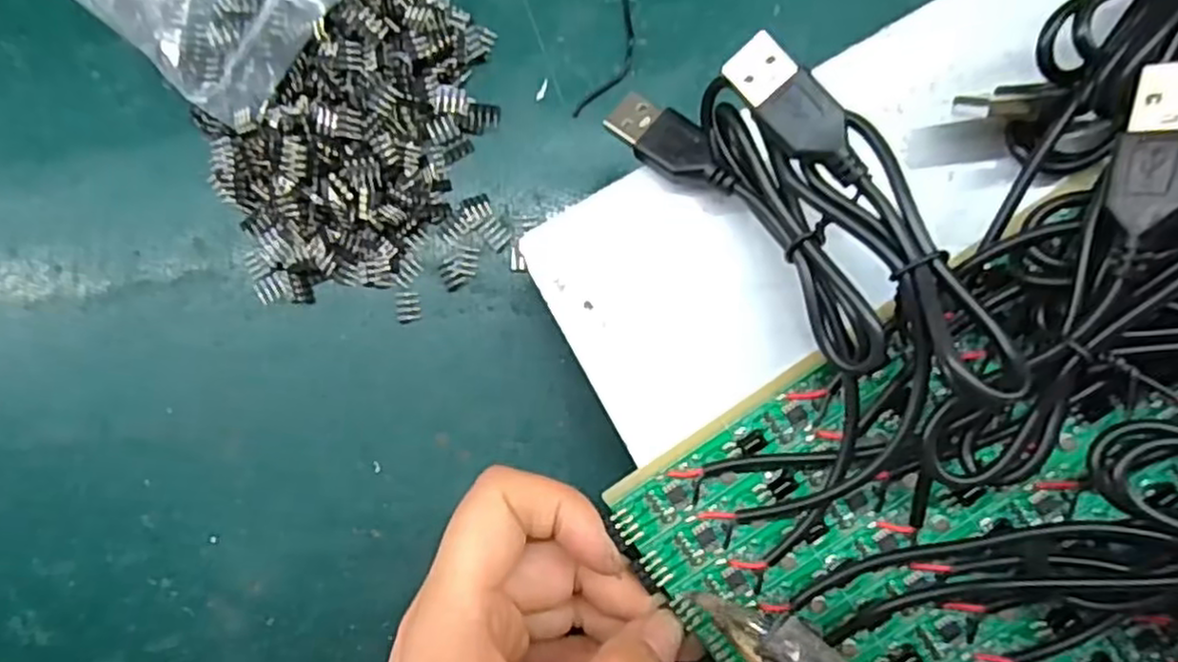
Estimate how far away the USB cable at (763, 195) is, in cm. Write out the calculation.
Edge pixels: (629, 94), (885, 362)
Real span ~ 9.2 cm
Span in the image = sqrt((885 - 629)**2 + (362 - 94)**2) = 371 px
Focal length ~ 720 px
Depth = focal length * real span / span in the image = 720 * 9.2 / 371 = 17.9 cm
